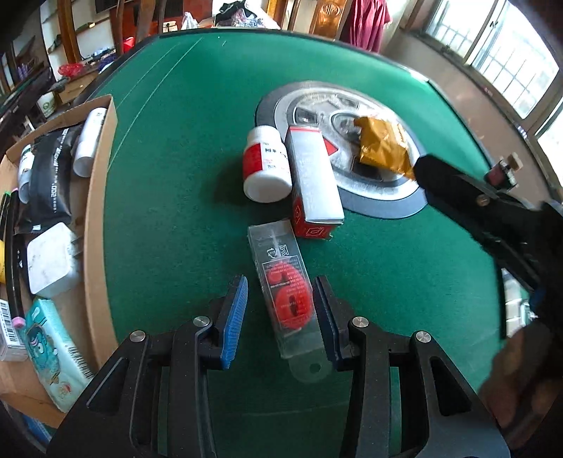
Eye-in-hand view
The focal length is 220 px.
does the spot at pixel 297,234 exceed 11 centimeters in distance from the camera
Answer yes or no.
Yes.
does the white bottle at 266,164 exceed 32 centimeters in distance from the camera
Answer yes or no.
No.
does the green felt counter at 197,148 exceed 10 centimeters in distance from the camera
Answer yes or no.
Yes.
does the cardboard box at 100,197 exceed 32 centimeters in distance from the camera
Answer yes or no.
No.
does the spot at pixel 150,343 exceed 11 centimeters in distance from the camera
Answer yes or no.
No.
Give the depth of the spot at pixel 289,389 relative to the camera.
11.3 centimeters.
